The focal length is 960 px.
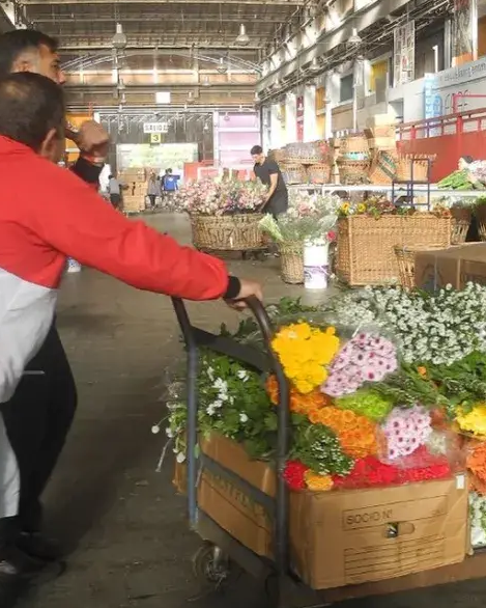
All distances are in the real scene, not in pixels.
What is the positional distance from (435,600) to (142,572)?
1117 millimetres

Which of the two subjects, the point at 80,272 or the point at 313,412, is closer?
the point at 313,412

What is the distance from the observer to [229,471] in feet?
10.2

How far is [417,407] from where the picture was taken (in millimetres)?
2882

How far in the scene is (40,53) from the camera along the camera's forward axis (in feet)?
10.8

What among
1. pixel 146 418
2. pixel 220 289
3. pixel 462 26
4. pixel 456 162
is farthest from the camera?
pixel 462 26

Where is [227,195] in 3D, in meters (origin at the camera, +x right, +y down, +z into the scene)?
(-0.25, -1.81, 16.23)

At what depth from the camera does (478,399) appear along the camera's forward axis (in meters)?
3.00

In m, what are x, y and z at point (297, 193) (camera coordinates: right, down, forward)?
(0.91, -1.80, 15.80)

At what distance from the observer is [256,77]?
51777 millimetres

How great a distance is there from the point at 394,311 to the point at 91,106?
48.6 metres

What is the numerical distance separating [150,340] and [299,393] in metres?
6.07

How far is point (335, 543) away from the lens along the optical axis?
8.92 ft

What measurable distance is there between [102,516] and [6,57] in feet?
6.79

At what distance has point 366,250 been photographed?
11119 mm

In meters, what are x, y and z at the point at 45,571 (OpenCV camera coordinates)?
(-0.75, 1.02, 3.67)

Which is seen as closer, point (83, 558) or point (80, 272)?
point (83, 558)

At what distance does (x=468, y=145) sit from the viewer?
18638 millimetres

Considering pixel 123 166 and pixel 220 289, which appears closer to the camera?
pixel 220 289

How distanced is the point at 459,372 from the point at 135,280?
117cm

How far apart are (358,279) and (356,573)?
8.61m

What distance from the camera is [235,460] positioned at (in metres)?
3.08

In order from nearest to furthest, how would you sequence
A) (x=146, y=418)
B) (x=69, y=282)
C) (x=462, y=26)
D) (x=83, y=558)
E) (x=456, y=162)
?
(x=83, y=558) → (x=146, y=418) → (x=69, y=282) → (x=456, y=162) → (x=462, y=26)
